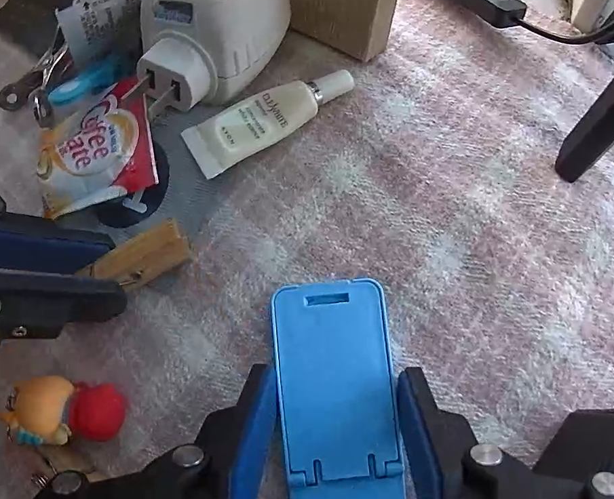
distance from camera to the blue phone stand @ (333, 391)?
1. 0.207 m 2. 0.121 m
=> 2
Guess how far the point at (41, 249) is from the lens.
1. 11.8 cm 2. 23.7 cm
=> 1
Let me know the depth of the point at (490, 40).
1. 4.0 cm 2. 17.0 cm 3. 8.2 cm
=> 2
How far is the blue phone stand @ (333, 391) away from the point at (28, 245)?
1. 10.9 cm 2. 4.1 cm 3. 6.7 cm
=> 1
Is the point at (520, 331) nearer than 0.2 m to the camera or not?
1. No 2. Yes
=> 2
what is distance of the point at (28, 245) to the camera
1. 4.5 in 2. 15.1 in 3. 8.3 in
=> 1
